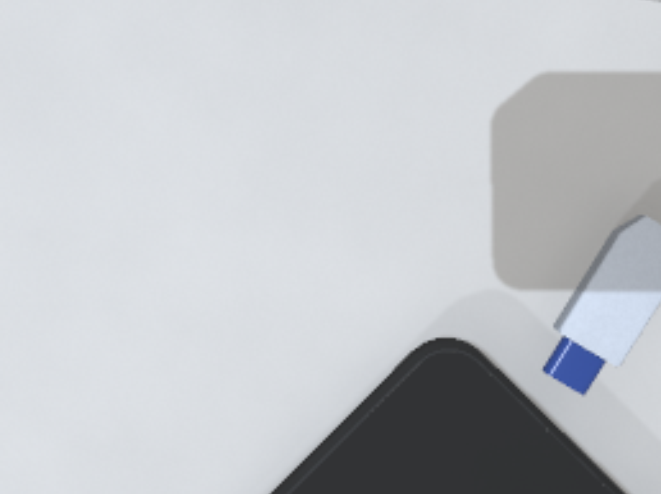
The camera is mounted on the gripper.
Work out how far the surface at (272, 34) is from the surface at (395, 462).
The distance is about 9.6 cm.

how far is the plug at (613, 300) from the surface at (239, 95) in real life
They're about 9.3 cm apart.

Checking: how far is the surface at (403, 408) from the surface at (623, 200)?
approx 6.7 cm

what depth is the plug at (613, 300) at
Its depth is about 24.3 cm.

